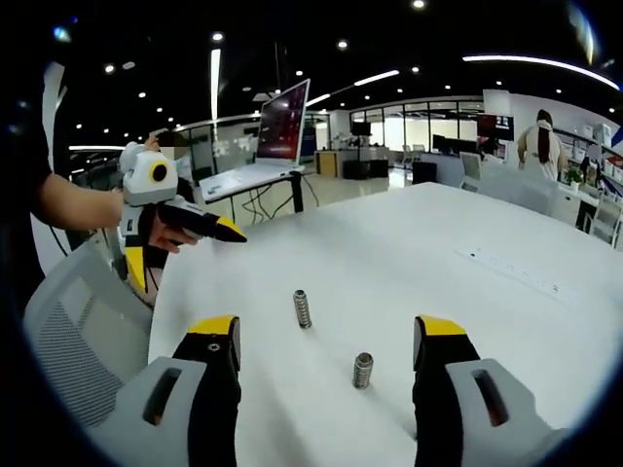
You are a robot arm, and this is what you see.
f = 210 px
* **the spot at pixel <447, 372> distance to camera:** 0.069 meters
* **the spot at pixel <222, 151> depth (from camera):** 4.913 meters
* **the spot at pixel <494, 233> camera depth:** 0.413 meters
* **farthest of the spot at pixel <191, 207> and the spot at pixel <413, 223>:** the spot at pixel <413, 223>
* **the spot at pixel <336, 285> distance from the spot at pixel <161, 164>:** 0.307 meters
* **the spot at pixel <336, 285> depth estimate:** 0.320 meters
